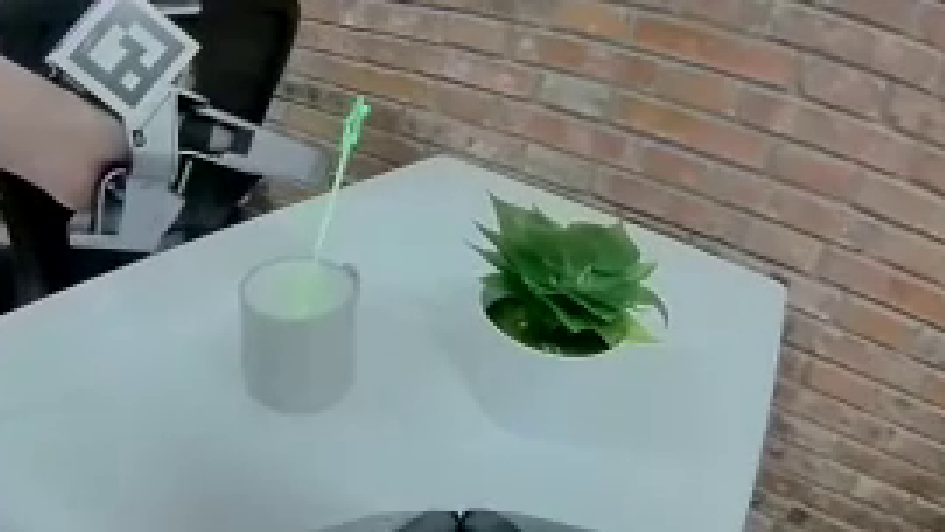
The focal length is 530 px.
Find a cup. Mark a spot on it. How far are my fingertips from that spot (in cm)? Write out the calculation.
Where the fingertips would meet: pixel (423, 506), depth ≈ 10.7 cm
Cup: pixel (299, 334), depth ≈ 35.2 cm
Ahead = object depth - fingertip depth = 35.2 - 10.7 = 24.5 cm
Right of the fingertips ≈ -10.1 cm
Down from the fingertips ≈ 0.0 cm
Straight-line distance = √(ahead² + right² + down²) = √(24.5² + (-10.1)² + 0.0²) = 26.5 cm
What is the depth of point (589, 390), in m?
0.374
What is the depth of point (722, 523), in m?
0.342
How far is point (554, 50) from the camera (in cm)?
78.2
